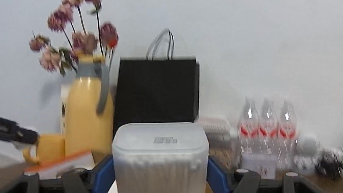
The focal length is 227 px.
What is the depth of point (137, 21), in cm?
77.0
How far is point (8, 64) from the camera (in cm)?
94.8
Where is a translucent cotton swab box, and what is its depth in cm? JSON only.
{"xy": [160, 169], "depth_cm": 11.0}
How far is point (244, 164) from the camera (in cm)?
57.1
